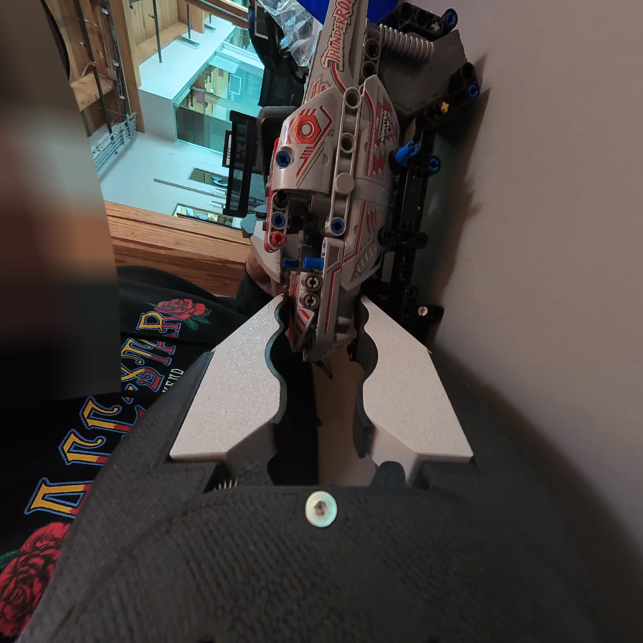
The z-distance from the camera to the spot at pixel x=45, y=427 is 8 inches.
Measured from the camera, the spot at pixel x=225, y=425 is 3 inches away.
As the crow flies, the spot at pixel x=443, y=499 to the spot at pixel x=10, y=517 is 10 inches.
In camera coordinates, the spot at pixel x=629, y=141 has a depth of 3 inches.
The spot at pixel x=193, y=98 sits 184 inches from the camera.
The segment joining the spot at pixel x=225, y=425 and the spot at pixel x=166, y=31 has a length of 284 inches.
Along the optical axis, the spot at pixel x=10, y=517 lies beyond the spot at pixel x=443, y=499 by 4 inches.
